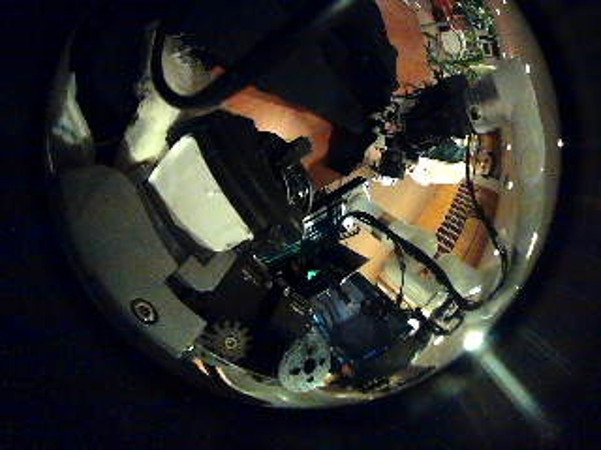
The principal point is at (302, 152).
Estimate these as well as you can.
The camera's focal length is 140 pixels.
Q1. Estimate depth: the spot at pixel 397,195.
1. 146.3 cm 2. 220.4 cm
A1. 2

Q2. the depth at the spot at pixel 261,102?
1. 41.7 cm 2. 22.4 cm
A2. 2

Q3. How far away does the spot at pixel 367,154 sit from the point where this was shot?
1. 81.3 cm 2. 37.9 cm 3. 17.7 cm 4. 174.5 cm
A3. 2

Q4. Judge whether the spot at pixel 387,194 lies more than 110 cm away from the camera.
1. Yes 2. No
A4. 1

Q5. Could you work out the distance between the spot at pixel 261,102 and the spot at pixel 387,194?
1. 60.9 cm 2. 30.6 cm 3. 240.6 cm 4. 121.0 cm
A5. 3

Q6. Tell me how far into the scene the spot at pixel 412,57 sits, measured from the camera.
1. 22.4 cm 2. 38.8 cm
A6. 2

